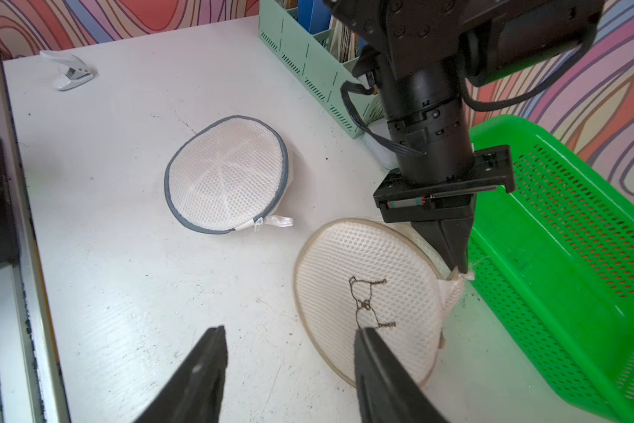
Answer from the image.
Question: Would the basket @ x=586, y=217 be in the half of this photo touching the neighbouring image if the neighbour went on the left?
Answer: No.

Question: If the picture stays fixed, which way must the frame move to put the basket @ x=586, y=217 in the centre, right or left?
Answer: Right.

